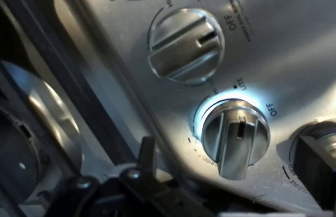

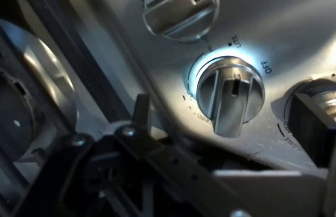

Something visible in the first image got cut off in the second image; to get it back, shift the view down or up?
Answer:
Up.
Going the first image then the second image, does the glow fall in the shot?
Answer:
No.
